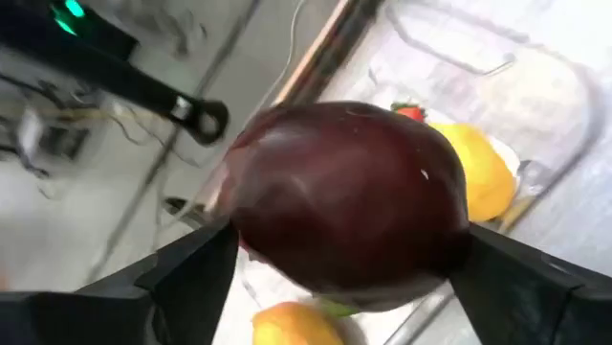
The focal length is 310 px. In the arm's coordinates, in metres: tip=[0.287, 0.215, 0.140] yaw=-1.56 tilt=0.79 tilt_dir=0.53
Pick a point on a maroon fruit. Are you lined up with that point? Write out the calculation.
Maroon fruit: at (349, 195)
Where the gripper would land if it went straight down: (337, 229)
Gap right in the image ≈ 0.016 m
Gap up in the image ≈ 0.003 m
Image right, in the arm's axes = (cos(yaw), sin(yaw)) = (cos(-1.56), sin(-1.56)) = (0.011, -1.000)
Image up, in the arm's axes = (-sin(yaw), cos(yaw)) = (1.000, 0.011)
Move = gap right × image right + gap up × image up = 0.016 × (0.011, -1.000) + 0.003 × (1.000, 0.011) = (0.003, -0.016) m
Goal = tip + move = (0.287, 0.215) + (0.003, -0.016) = (0.290, 0.199) m
Length of the move = √(0.003² + (-0.016)²) = 0.016 m
Lined up (within 0.02 m)? 0.016 < 0.02, so yes
